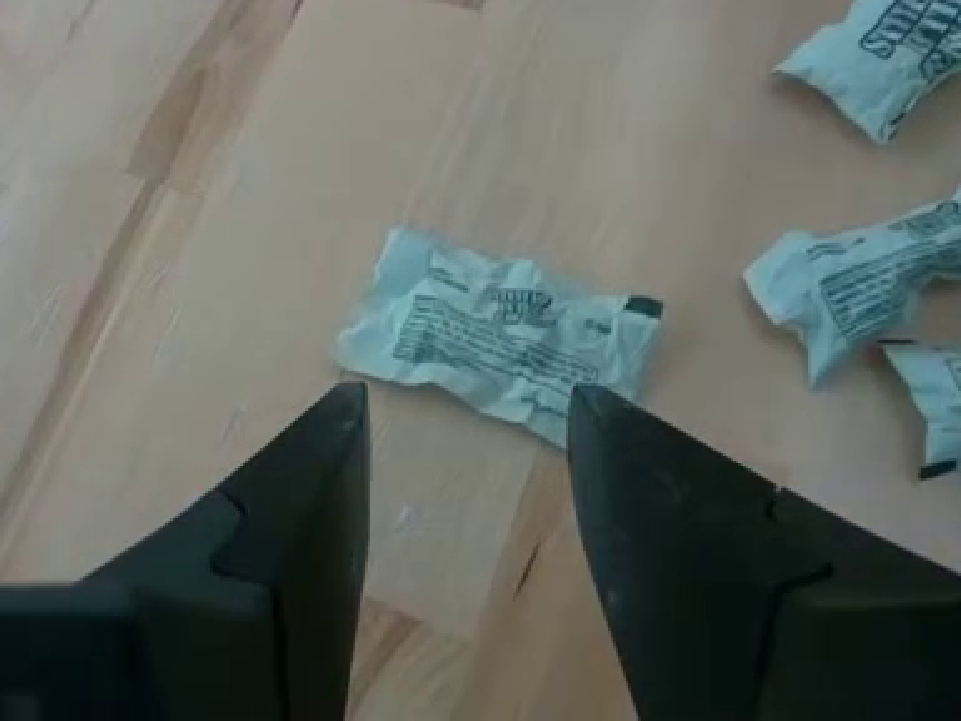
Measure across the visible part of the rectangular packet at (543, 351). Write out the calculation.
True size ≈ 5.6 cm
Edge pixels: (371, 291), (638, 384)
Size in pixels = sqrt((638 - 371)^2 + (384 - 291)^2) = 283 px
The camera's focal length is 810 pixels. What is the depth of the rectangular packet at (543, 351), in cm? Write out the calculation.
Depth = focal length * true size / size in pixels = 810 * 5.6 / 283 = 16.0 cm
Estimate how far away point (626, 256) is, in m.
0.163
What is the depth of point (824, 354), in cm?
14.5
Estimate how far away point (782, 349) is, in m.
0.151
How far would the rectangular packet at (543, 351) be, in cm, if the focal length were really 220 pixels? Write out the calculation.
Depth = focal length * true size / size in pixels = 220 * 5.6 / 283 = 4.4 cm
